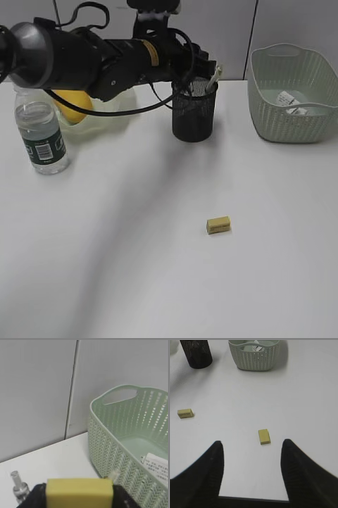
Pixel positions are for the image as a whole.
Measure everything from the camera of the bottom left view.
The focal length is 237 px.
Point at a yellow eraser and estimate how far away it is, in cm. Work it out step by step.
Location: (79, 504)
Edge pixels: (47, 504), (111, 504)
Span in the image = 111 − 47 = 64 px
Physical span ≈ 2.9 cm
Depth = focal length × physical span ÷ span in the image = 237 × 2.9 ÷ 64 = 10.7 cm
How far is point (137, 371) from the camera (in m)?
0.395
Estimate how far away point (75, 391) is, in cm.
34.1
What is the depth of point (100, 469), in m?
0.323
